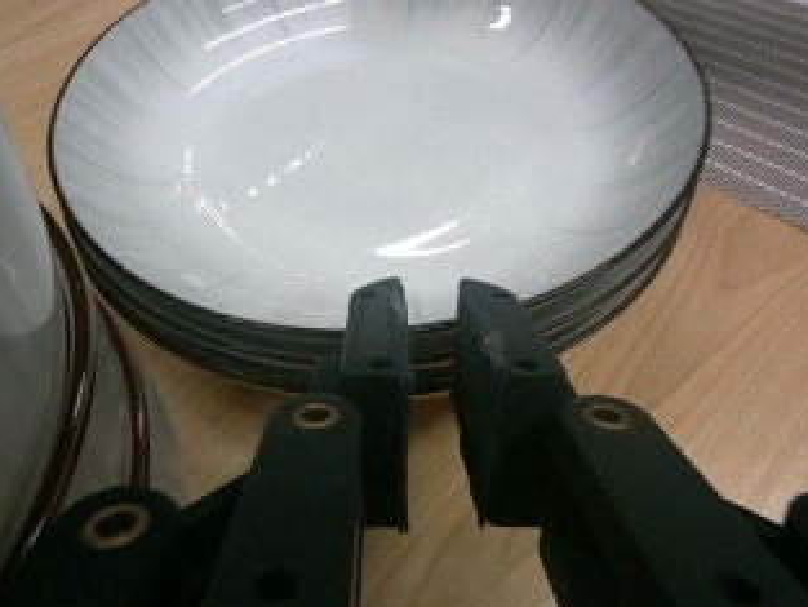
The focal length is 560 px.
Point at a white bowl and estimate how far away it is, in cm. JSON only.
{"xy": [318, 148], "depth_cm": 19.8}
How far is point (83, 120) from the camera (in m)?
0.166
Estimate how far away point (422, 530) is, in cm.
13.1
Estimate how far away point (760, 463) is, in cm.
13.6
